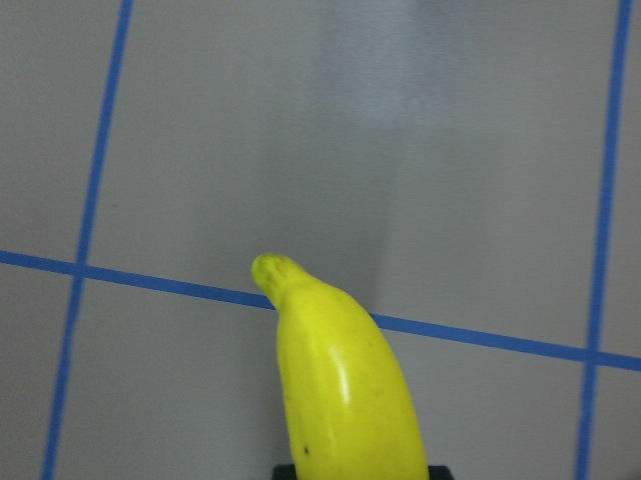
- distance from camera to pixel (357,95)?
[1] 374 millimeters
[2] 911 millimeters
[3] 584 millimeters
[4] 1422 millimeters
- 1
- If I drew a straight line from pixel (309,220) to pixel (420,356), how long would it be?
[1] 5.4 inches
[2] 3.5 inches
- 1
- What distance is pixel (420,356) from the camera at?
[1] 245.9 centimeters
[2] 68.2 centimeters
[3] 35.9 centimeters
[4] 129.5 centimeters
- 3
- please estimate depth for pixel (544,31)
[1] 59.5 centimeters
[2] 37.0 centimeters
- 2
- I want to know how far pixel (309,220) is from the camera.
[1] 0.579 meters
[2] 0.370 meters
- 2
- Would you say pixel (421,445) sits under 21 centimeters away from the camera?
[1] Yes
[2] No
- 1
